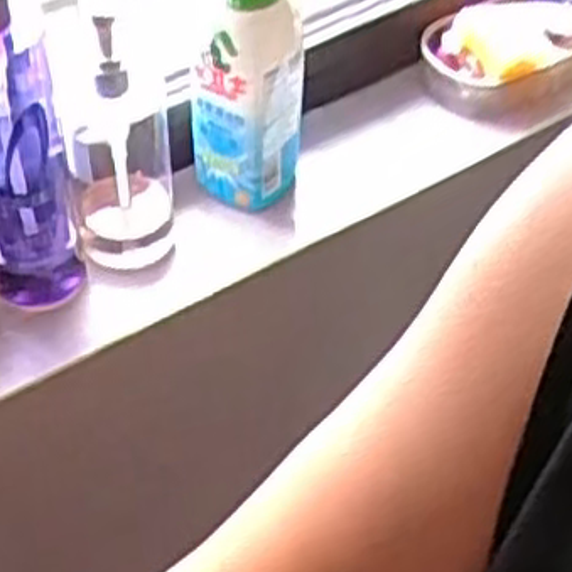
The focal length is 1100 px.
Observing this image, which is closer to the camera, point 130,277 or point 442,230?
point 130,277

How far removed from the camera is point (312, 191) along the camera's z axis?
2.737 ft

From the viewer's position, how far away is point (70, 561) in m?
0.904

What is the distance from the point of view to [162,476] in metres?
0.906

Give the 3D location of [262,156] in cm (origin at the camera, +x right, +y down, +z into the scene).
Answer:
(-1.7, -9.0, 78.4)

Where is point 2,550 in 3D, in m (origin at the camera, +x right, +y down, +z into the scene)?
(-0.224, 0.208, 0.837)

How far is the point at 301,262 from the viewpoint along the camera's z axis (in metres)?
0.800

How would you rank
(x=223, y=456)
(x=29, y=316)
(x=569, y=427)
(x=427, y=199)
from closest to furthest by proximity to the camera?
(x=569, y=427) → (x=29, y=316) → (x=427, y=199) → (x=223, y=456)

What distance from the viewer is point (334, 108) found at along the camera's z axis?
0.889 meters

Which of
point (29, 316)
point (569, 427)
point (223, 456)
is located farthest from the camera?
point (223, 456)

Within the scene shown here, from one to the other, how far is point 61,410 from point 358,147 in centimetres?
30.3

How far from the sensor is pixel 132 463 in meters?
0.865

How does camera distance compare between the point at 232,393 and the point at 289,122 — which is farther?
the point at 232,393

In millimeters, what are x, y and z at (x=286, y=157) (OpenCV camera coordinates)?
(-1, -91, 813)

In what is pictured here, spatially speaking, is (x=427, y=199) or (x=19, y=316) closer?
(x=19, y=316)

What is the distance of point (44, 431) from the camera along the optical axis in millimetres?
758

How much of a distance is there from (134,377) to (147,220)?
0.111m

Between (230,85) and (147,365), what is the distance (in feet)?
0.651

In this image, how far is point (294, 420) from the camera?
0.967 meters

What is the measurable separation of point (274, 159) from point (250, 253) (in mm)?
68

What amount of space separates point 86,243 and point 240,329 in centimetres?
13.0

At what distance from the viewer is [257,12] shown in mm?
718

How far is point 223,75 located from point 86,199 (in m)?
0.141
